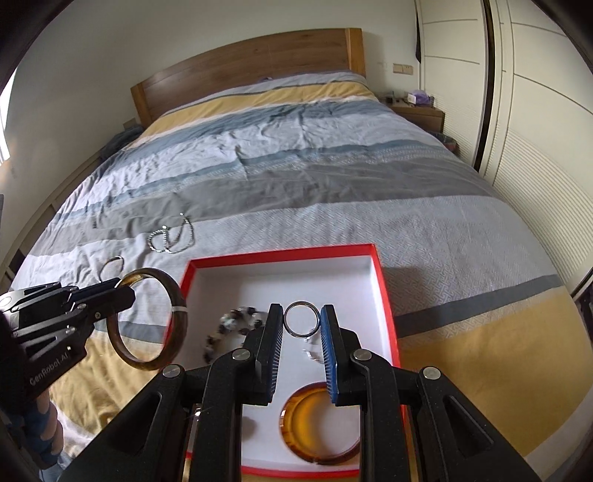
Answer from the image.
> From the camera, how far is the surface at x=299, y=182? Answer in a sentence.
Judging by eye, the surface at x=299, y=182 is 15.1in from the camera.
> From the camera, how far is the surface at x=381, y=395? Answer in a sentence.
Judging by eye, the surface at x=381, y=395 is 2.1in from the camera.
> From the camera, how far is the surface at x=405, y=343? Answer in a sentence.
Judging by eye, the surface at x=405, y=343 is 7.3in from the camera.
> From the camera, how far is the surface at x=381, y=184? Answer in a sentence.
Judging by eye, the surface at x=381, y=184 is 14.1in from the camera.
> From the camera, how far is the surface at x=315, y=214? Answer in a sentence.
Judging by eye, the surface at x=315, y=214 is 12.5in from the camera.
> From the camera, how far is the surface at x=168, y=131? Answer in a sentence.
Judging by eye, the surface at x=168, y=131 is 41.5in from the camera.
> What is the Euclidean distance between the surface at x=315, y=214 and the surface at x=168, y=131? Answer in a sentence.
Measured in 3D, the distance from the surface at x=315, y=214 to the surface at x=168, y=131 is 50.7in.
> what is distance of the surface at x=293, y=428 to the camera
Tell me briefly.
The depth of the surface at x=293, y=428 is 5.8in.
